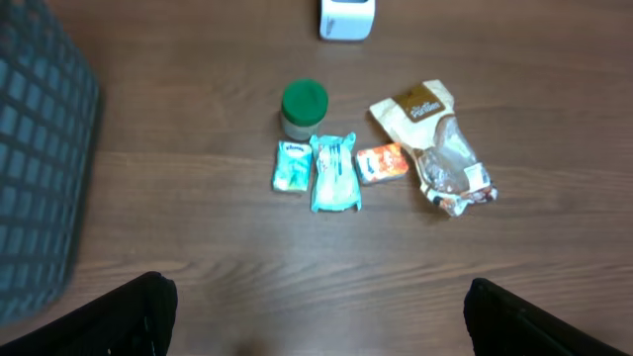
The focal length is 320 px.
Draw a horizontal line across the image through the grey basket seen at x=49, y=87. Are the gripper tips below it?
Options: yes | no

yes

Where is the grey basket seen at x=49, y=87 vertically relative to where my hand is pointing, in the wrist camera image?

0.7 cm up

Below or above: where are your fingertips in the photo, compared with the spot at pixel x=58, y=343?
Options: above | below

above

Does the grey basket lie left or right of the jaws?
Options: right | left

left

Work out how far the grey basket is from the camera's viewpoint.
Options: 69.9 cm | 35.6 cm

35.6 cm

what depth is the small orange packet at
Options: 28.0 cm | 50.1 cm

50.1 cm

